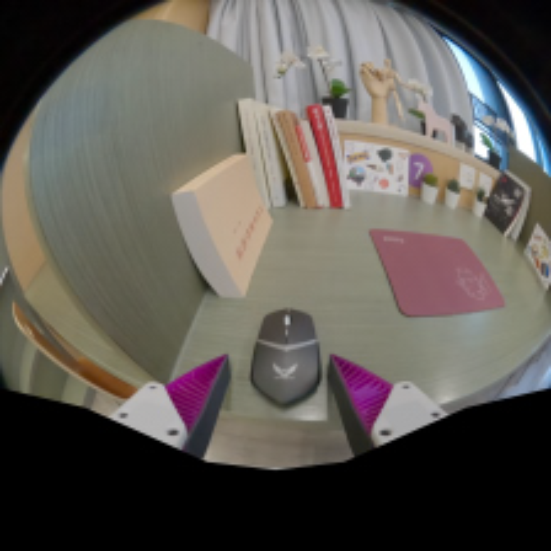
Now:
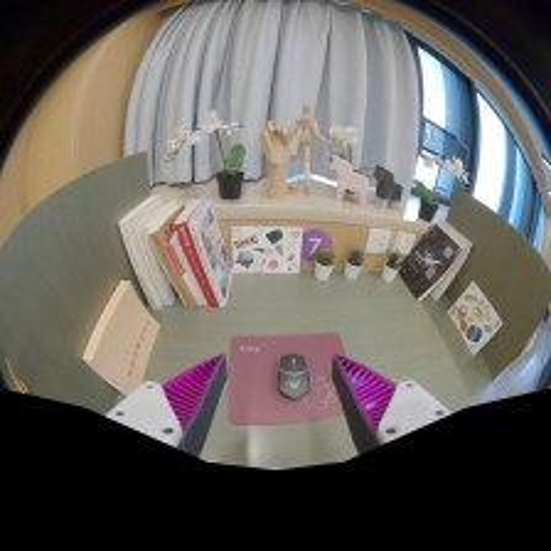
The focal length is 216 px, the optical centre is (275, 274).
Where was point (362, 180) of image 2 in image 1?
[445, 123]
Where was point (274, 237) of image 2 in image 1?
[384, 155]
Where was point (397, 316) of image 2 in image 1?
[496, 241]
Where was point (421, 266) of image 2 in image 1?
[501, 206]
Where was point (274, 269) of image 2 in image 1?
[384, 188]
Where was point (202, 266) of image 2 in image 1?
[334, 153]
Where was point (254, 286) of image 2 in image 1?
[371, 199]
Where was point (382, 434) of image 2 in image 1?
on the gripper
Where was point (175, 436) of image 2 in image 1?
on the gripper
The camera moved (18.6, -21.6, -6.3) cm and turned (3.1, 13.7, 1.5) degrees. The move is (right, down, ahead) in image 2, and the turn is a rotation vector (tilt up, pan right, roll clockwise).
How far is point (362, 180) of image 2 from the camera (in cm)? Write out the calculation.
Same point in image 1: (445, 123)
Lens distortion: too large to triangulate
Depth ≈ 61.3 cm
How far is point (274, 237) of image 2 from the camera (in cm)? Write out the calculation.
Same point in image 1: (384, 155)
Lens distortion: too large to triangulate
Depth ≈ 64.3 cm
